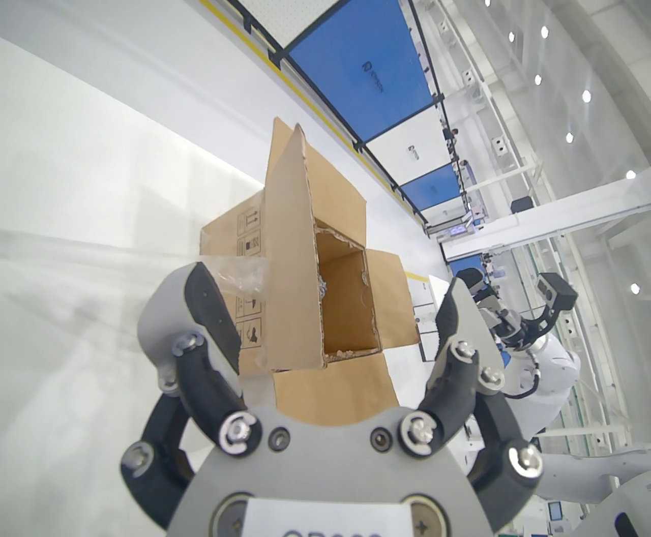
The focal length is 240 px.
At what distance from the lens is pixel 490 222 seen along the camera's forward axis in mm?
5532

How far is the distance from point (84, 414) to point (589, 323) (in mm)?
8846

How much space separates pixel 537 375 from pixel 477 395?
1.653ft

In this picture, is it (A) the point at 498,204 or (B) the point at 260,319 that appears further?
(A) the point at 498,204

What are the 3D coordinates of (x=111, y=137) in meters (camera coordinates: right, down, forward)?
(-0.315, -0.189, 0.327)

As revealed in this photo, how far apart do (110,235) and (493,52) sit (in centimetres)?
853.6

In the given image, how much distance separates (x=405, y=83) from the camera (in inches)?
94.57

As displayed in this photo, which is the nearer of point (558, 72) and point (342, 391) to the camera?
point (342, 391)

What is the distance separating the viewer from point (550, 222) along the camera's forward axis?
4622 millimetres

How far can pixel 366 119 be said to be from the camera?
2.80 m

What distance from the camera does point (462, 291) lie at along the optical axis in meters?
0.11

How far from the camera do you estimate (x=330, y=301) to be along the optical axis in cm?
59.1

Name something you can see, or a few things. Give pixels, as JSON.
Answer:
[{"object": "box", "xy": [305, 284]}]

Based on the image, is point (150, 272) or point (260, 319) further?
point (150, 272)

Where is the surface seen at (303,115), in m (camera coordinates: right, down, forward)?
(-0.252, -1.427, 2.222)

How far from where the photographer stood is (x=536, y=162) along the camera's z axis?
18.326 ft

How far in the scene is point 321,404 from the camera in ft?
0.98

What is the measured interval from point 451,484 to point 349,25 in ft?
8.85
